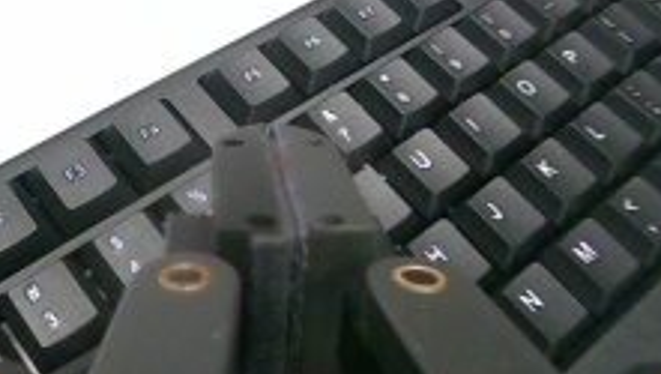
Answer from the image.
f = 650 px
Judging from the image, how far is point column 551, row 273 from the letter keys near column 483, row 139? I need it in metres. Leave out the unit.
0.034
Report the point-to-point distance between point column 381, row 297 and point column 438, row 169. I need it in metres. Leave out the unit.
0.079
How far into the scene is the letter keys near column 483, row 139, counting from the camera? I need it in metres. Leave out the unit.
0.158
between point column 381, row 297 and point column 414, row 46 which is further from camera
point column 414, row 46
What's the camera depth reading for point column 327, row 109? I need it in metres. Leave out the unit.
0.152
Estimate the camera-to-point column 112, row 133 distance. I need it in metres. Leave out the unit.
0.138
